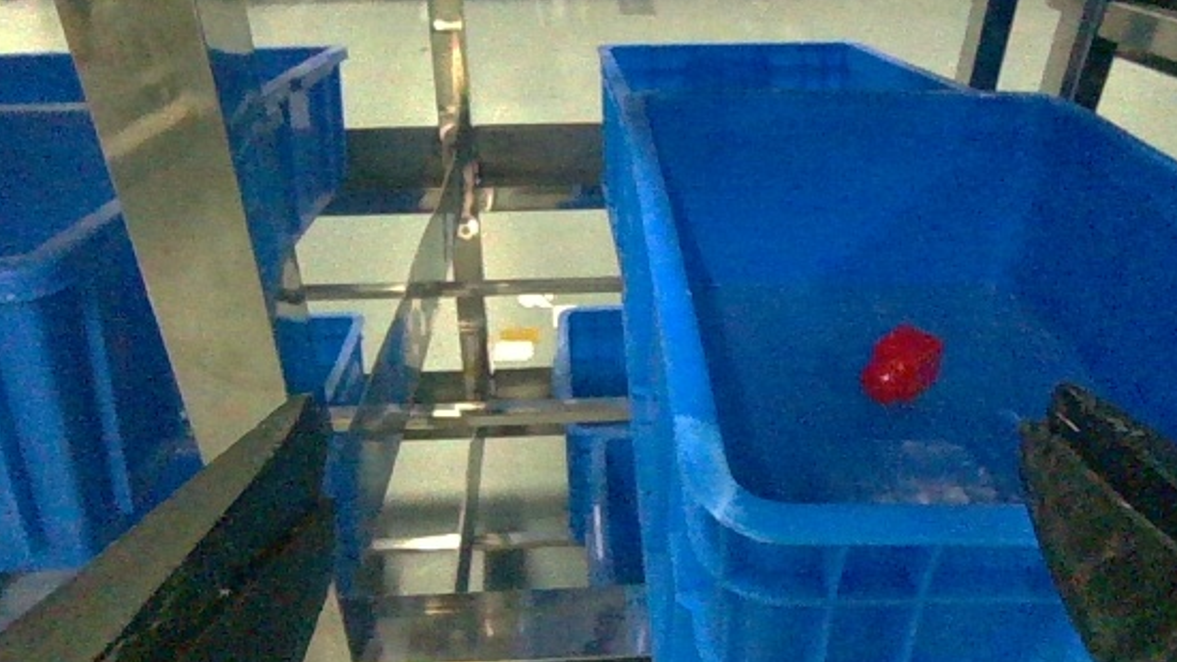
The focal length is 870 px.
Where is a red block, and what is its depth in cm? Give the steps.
Pixel: (900, 372)
Edges: (871, 353), (933, 381)
Span in the image = sqrt((933 - 871)^2 + (381 - 353)^2) = 68 px
Physical span: about 4.6 cm
Depth = focal length * physical span / span in the image = 870 * 4.6 / 68 = 58.9 cm
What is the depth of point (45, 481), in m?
0.413
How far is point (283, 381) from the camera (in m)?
0.301
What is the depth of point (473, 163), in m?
1.067
